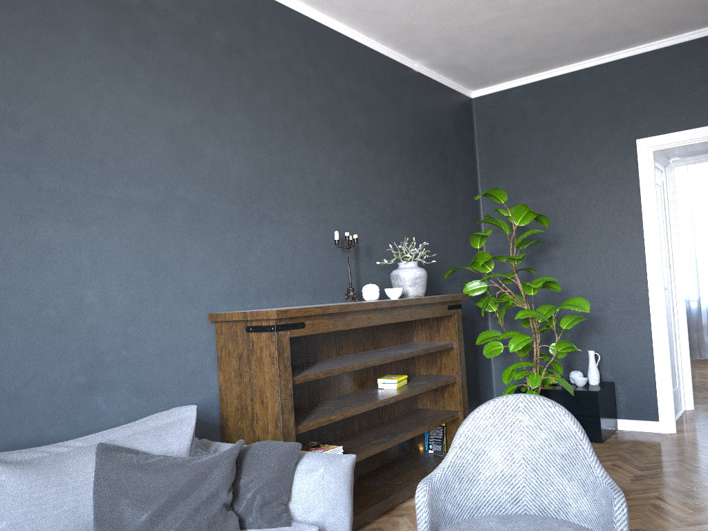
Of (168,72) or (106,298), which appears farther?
(168,72)

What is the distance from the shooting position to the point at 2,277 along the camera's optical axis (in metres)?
2.24

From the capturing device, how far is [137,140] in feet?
8.99

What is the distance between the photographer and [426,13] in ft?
13.0

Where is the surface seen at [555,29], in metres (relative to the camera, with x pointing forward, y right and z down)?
(4.36, 1.43, -1.75)

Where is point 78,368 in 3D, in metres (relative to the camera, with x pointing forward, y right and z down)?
(2.44, -1.10, 0.37)

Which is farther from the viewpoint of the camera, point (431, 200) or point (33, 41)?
point (431, 200)

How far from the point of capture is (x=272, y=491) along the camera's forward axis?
7.22ft

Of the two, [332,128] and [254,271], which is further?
[332,128]

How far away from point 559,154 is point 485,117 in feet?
2.59

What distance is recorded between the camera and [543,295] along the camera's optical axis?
17.3ft

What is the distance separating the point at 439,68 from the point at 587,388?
277 centimetres

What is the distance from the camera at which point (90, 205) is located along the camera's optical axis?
8.33 feet

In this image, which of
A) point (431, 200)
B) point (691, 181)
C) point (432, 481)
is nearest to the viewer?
point (432, 481)

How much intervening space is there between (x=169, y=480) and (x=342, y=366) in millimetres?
1295

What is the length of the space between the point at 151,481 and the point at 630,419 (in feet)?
13.4

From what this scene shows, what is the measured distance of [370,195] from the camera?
4.20 m

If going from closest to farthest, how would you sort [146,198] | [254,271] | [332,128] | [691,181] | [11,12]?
[11,12]
[146,198]
[254,271]
[332,128]
[691,181]

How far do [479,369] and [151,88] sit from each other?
366cm

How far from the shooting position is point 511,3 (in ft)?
12.8

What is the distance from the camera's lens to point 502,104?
5.47 meters

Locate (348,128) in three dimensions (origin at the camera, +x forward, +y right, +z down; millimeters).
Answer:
(4042, -39, -965)

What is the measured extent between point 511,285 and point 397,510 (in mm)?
2637
